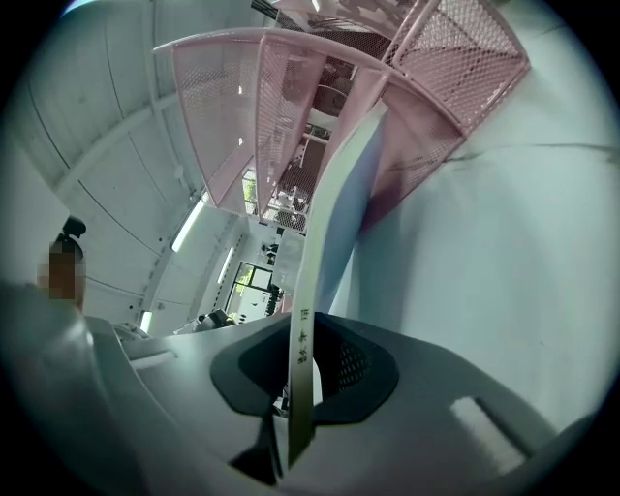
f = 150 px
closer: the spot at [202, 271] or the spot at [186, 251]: the spot at [186, 251]
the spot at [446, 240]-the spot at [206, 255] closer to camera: the spot at [446, 240]
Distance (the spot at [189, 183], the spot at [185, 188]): 0.14m
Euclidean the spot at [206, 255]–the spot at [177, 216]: 1.91m
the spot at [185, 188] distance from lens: 2.08m
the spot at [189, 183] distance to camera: 2.15m
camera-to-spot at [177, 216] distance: 2.11m
